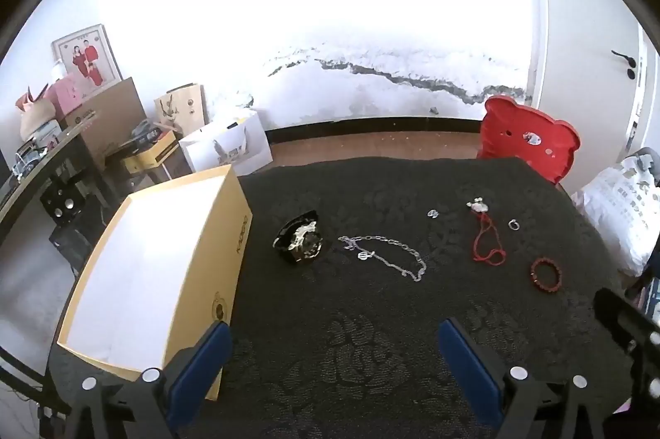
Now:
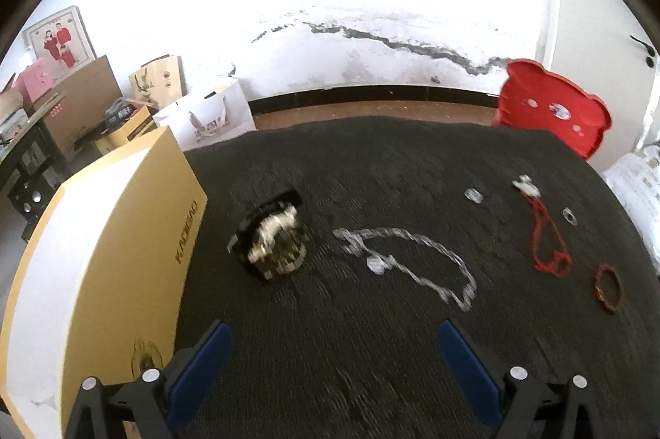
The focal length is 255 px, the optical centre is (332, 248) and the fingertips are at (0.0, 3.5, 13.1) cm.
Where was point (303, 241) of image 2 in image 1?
[320, 241]
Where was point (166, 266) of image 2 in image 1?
[229, 255]
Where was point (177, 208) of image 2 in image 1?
[236, 220]
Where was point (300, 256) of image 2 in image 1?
[318, 250]
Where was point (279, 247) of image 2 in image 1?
[306, 244]
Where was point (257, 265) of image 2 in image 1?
[293, 254]
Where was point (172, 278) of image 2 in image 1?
[233, 262]
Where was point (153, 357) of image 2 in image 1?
[222, 308]
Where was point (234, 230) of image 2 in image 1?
[276, 235]
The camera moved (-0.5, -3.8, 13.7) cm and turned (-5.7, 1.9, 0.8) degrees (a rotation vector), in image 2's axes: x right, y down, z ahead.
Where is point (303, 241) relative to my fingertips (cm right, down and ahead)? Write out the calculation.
Same point in image 1: (320, 241)
Lens distortion: small
With the camera's turn undone = (320, 241) rotated by (5.7, -1.9, -0.8) degrees = (311, 216)
Parallax in y = 216 − 241 = -25 px
Pixels from centre = 216 − 248 = -32 px
Depth = (focal length × move down − pixels from centre × move ahead) ÷ parallax = (255 × (-3.8) − (-32) × 13.7) ÷ (-25) = (-969 − (-438.4)) ÷ (-25) = -530.6 ÷ (-25) = 21.2 cm
Right of the camera = (x − centre x) × depth ÷ focal length = (303 − 332) × 21.2 ÷ 255 = -2.4 cm
Down from the camera = (y − centre y) × depth ÷ focal length = (241 − 248) × 21.2 ÷ 255 = -0.6 cm
Offset = (right, down, depth) − fingertips = (-2.4, -0.6, 21.2) − (0.0, 3.5, 13.1) = (-2.4, -4.1, 8.1) cm
Is that point where the fingertips would close? no
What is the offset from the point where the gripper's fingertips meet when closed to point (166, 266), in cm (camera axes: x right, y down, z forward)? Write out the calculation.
Same point in image 1: (229, 255)
Lens distortion: too large to triangulate
Estimated depth ≈ 18.4 cm
Right of the camera ≈ -14.2 cm
Down from the camera ≈ 1.5 cm
Offset = (right, down, depth) − fingertips = (-14.2, 1.5, 18.4) − (0.0, 3.5, 13.1) = (-14.2, -2.0, 5.3) cm
Is that point where the fingertips would close? no
